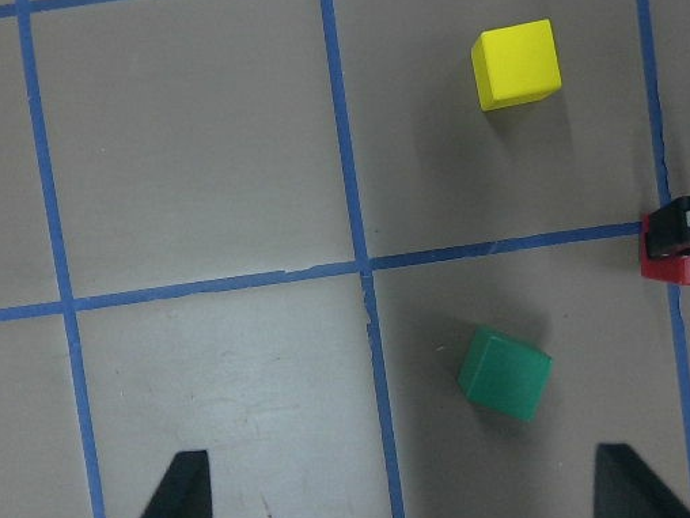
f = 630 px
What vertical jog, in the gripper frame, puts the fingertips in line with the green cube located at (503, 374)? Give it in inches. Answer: down 2.9
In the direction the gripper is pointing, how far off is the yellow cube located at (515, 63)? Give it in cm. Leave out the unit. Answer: 30.0
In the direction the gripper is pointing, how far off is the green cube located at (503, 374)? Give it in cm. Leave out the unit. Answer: 28.2
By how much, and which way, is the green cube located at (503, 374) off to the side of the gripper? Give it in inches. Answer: right 3.7
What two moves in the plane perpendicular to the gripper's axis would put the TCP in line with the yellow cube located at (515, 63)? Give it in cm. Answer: right 10.2, then up 14.5
